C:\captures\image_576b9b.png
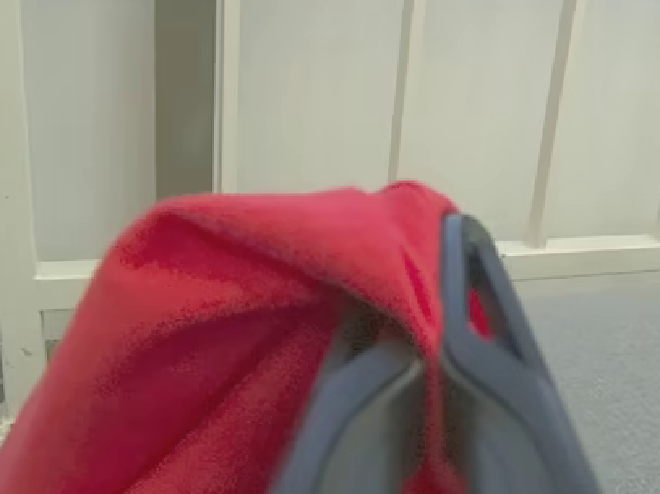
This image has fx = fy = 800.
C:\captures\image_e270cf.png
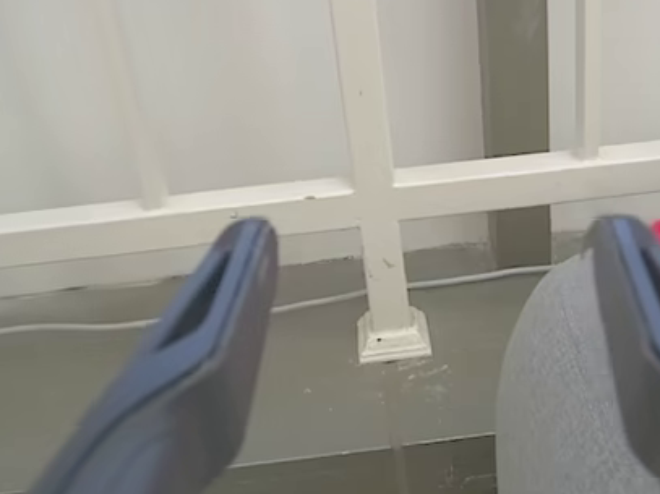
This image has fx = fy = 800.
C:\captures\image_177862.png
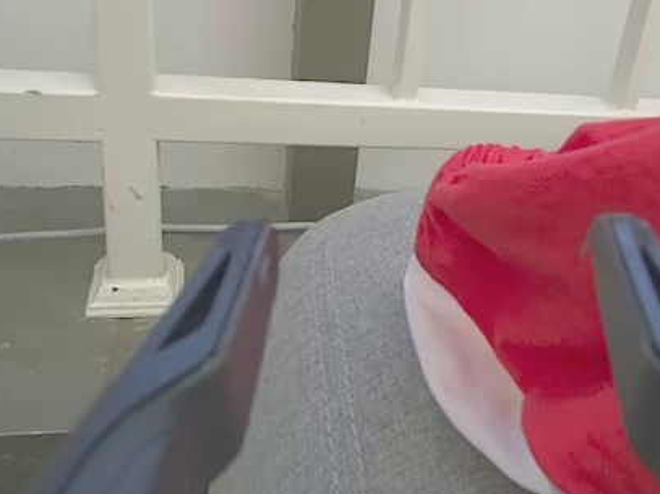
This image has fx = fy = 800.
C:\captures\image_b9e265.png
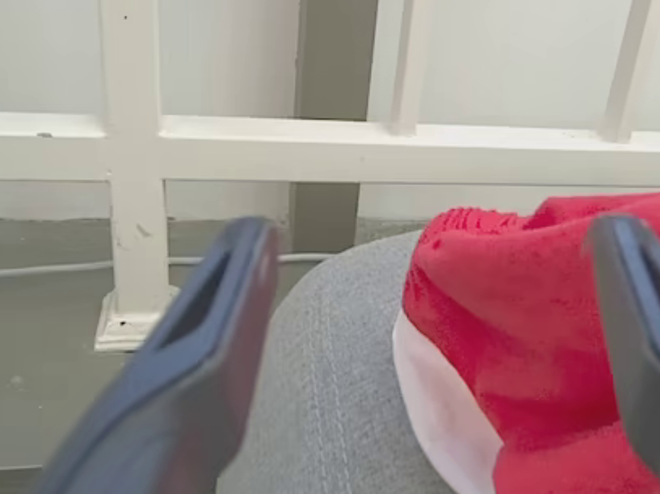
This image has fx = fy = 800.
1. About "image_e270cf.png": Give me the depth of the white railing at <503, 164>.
73.1 centimetres.
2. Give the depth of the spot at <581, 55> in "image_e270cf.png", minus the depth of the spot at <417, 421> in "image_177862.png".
45.2 centimetres.
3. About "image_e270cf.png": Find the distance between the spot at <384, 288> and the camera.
77.9 centimetres.
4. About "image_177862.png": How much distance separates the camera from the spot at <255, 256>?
10.1 centimetres.
